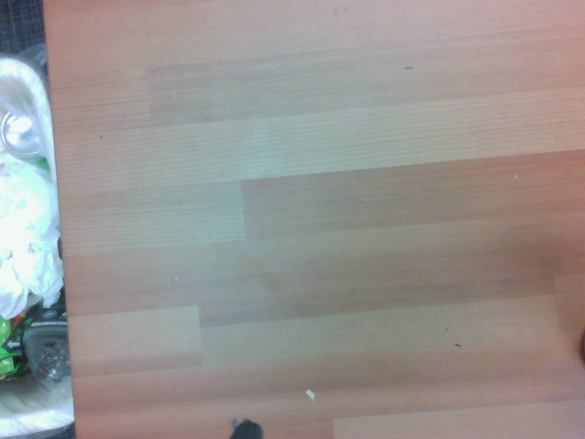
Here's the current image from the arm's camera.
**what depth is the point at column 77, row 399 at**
around 441mm

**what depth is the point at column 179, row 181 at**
around 443mm

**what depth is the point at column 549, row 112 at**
around 439mm

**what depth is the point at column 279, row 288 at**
around 440mm

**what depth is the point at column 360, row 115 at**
around 442mm

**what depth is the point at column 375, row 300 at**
around 440mm

